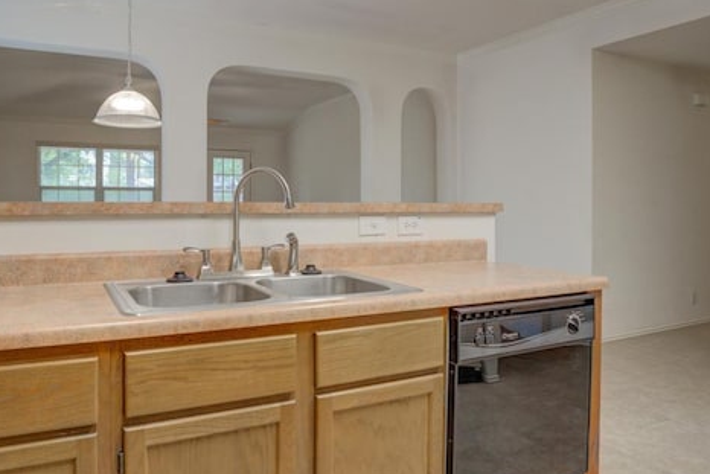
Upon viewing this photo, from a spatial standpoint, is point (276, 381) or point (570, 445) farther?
point (570, 445)

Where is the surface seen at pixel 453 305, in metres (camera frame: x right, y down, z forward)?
(0.26, 0.18, 1.51)

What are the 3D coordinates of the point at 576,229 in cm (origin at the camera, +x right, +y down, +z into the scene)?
(173, -6, 444)

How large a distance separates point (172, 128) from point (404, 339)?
339 cm

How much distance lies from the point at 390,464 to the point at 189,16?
3.91 metres

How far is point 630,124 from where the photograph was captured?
4.51m

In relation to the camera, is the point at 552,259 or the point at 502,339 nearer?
the point at 502,339

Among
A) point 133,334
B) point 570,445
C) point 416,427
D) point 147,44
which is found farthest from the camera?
point 147,44

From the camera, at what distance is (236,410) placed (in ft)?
4.11

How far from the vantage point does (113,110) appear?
134 inches

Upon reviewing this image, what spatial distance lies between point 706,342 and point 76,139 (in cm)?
832

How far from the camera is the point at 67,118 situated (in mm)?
8387

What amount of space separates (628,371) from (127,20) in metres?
4.25

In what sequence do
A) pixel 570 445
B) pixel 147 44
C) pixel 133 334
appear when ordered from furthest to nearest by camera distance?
pixel 147 44, pixel 570 445, pixel 133 334

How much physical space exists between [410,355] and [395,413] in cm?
16

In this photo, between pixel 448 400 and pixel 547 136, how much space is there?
11.9 ft

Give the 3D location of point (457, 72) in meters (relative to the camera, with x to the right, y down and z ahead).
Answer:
(1.00, -1.60, 5.57)

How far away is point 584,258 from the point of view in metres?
4.37

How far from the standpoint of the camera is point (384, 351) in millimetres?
1421

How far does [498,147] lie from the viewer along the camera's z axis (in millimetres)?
5114

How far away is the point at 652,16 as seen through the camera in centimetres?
387

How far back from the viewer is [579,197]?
173 inches
